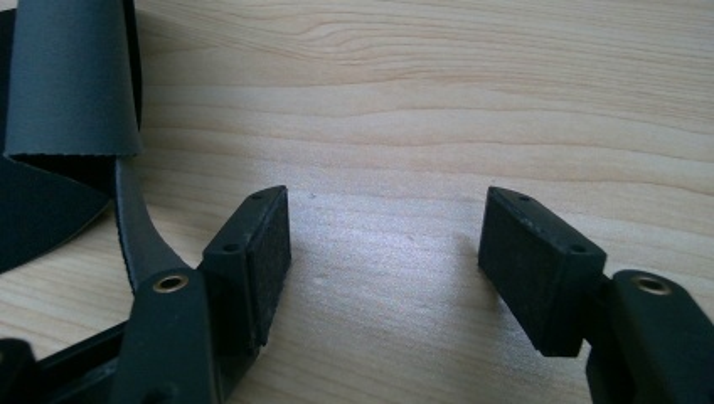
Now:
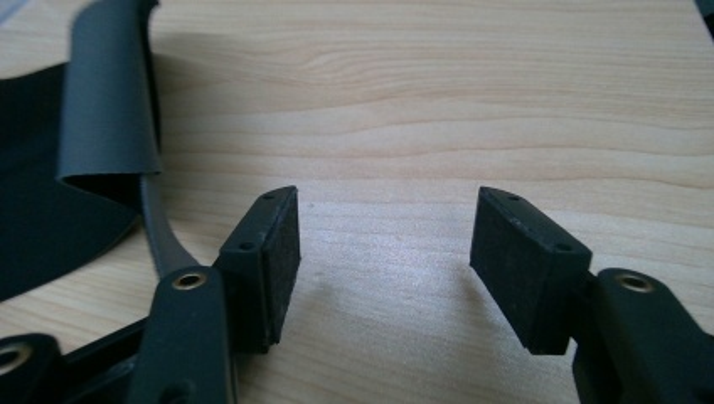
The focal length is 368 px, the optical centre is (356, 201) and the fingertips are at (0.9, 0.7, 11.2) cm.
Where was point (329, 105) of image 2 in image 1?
[332, 82]
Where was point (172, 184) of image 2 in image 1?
[151, 164]
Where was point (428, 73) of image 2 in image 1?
[441, 54]
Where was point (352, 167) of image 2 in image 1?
[359, 155]
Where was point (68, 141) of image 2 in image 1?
[19, 110]
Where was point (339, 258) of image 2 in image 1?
[344, 258]
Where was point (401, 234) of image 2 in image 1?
[414, 234]
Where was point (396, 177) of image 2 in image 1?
[407, 169]
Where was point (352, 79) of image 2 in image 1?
[357, 55]
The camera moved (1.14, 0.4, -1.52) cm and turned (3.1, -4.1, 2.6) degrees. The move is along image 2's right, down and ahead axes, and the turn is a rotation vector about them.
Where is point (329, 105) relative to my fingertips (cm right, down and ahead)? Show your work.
Same point in image 1: (332, 82)
Lens distortion: small
With the camera's turn undone = (332, 82) rotated by (-3.1, 4.1, -2.6) degrees = (354, 105)
Disparity in x = 354 - 329 = 25 px
Pixels from centre = 354 - 356 = -2 px
Depth = (focal length * move right - pixels from centre * move ahead) / disparity = (368 * 1.14 - (-2) * (-1.52)) / 25 = (419.52 - 3.04) / 25 = 416.48 / 25 = 16.7 cm
Right of the camera = (x - centre x) * depth / focal length = (329 - 356) * 16.7 / 368 = -1.2 cm
Down from the camera = (y - centre y) * depth / focal length = (105 - 201) * 16.7 / 368 = -4.4 cm
From the fingertips = (right, down, depth) - fingertips = (-1.2, -4.4, 16.7) - (0.9, 0.7, 11.2) = (-2.1, -5.1, 5.5) cm
Is that point where the fingertips would close? no
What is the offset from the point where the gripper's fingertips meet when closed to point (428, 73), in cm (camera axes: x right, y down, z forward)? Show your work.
Same point in image 1: (441, 54)
Lens distortion: small
With the camera's turn undone = (441, 54) rotated by (-3.1, 4.1, -2.6) degrees = (461, 70)
Disparity in x = 461 - 428 = 33 px
Pixels from centre = 461 - 356 = 105 px
Depth = (focal length * move right - pixels from centre * move ahead) / disparity = (368 * 1.14 - 105 * (-1.52)) / 33 = (419.52 - (-159.6)) / 33 = 579.12 / 33 = 17.5 cm
Right of the camera = (x - centre x) * depth / focal length = (428 - 356) * 17.5 / 368 = 3.4 cm
Down from the camera = (y - centre y) * depth / focal length = (73 - 201) * 17.5 / 368 = -6.1 cm
From the fingertips = (right, down, depth) - fingertips = (3.4, -6.1, 17.5) - (0.9, 0.7, 11.2) = (2.5, -6.8, 6.3) cm
Is that point where the fingertips would close? no
